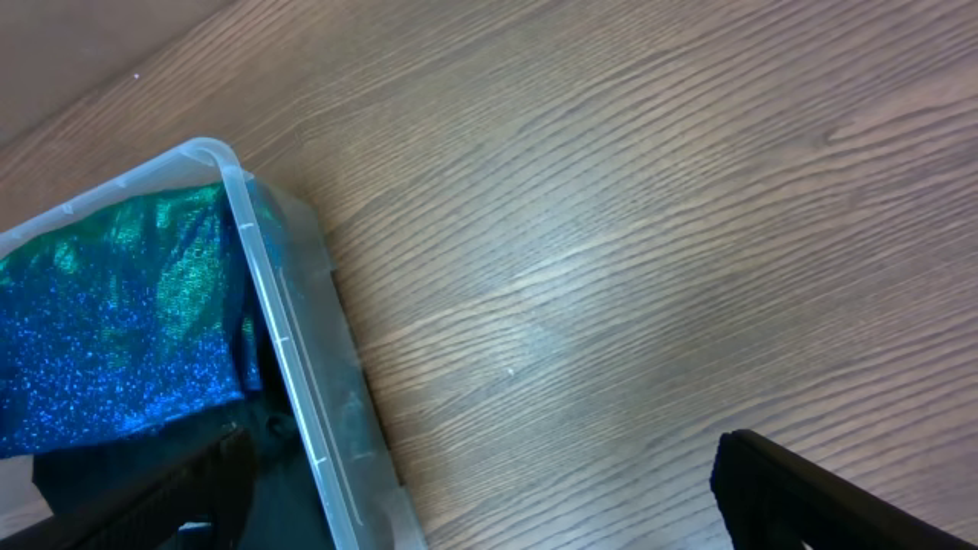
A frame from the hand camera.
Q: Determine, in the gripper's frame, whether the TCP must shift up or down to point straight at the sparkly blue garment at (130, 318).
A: Down.
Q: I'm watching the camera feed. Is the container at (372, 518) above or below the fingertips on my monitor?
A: Below.
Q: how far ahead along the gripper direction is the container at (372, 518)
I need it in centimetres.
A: 17.8cm.
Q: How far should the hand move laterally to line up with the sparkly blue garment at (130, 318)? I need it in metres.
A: Left by 0.240m.
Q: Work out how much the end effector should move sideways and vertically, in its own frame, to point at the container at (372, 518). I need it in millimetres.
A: Left by 82mm, down by 239mm.
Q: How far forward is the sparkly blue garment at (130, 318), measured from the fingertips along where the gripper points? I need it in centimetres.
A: 21.5cm.
